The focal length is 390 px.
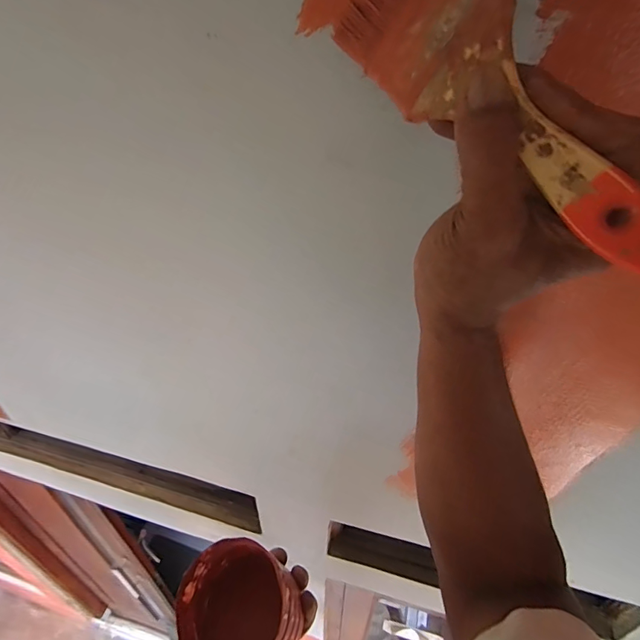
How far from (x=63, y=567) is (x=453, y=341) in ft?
8.006

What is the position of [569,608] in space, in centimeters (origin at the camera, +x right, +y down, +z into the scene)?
(18.0, 20.6, 29.3)

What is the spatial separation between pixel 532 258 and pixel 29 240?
0.859 meters

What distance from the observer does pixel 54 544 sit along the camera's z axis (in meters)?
1.847

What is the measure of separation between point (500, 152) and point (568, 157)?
1.05 inches

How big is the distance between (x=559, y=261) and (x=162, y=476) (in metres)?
0.878

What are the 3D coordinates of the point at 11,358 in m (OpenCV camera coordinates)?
(-0.592, 0.070, 0.761)

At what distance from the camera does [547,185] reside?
0.528ft

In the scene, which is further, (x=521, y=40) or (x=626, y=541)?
(x=626, y=541)

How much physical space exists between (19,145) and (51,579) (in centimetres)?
223.8

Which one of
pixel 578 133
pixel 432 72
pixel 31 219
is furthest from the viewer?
pixel 31 219

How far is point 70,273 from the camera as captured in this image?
2.589 ft

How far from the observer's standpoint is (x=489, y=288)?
19.1cm

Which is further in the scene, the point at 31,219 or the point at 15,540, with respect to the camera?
the point at 15,540

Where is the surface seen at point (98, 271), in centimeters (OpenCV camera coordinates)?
(-45.7, -10.4, 80.4)

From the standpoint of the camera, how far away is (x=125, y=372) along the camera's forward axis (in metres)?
0.868

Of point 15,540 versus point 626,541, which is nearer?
point 626,541

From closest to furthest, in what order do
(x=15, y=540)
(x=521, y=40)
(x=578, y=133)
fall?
(x=578, y=133), (x=521, y=40), (x=15, y=540)

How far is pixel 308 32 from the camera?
0.752 feet

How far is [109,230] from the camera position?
77.5cm

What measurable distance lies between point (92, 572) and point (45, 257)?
6.162 ft

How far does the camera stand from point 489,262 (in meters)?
0.176

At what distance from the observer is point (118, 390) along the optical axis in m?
0.868
